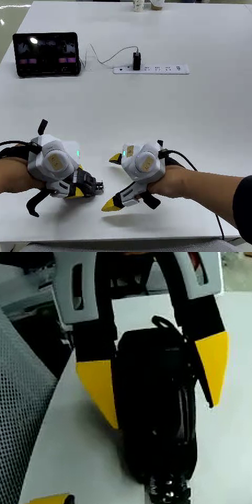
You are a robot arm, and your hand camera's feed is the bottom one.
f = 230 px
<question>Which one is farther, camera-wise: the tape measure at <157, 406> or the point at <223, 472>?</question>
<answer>The point at <223, 472></answer>
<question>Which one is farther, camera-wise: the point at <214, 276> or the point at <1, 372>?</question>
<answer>The point at <1, 372></answer>
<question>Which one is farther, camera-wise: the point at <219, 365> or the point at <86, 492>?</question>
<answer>The point at <86, 492></answer>
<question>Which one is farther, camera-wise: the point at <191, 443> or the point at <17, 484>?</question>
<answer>The point at <17, 484></answer>
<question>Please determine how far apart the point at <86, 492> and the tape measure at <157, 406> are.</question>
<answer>9.0 cm</answer>
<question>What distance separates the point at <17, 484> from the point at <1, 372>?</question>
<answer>11.6 cm</answer>
